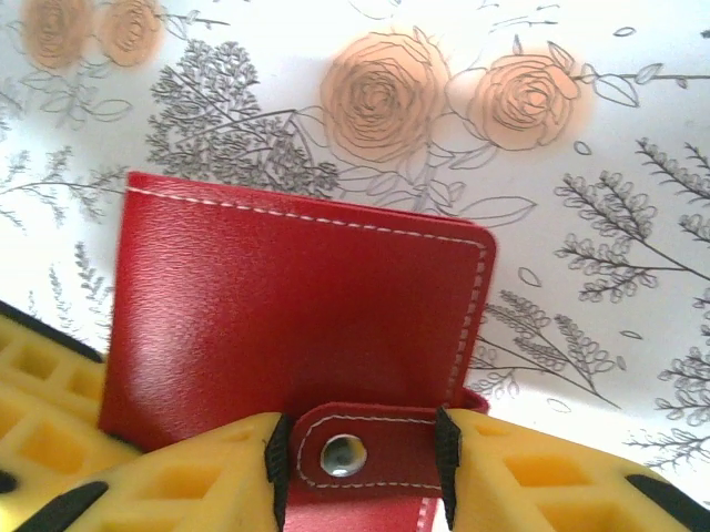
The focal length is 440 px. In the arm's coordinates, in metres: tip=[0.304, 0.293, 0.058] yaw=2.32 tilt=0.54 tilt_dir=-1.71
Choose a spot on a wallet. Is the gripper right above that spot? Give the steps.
Wallet: pixel (326, 313)
Going straight down, the gripper lands at: (363, 430)
Error right in the picture ~ -0.004 m
Error up in the picture ~ 0.027 m
Picture right, in the arm's axes = (cos(yaw), sin(yaw)) = (cos(2.32), sin(2.32)) = (-0.681, 0.732)
Picture up, in the arm's axes = (-sin(yaw), cos(yaw)) = (-0.732, -0.681)
Move = error right * picture right + error up * picture up = -0.004 * (-0.681, 0.732) + 0.027 * (-0.732, -0.681) = (-0.017, -0.021) m
New position = tip + move = (0.304, 0.293) + (-0.017, -0.021) = (0.287, 0.272) m
Distance to move = sqrt((-0.017)**2 + (-0.021)**2) = 0.027 m
Lined up (within 0.02 m)? 0.027 >= 0.02, so no
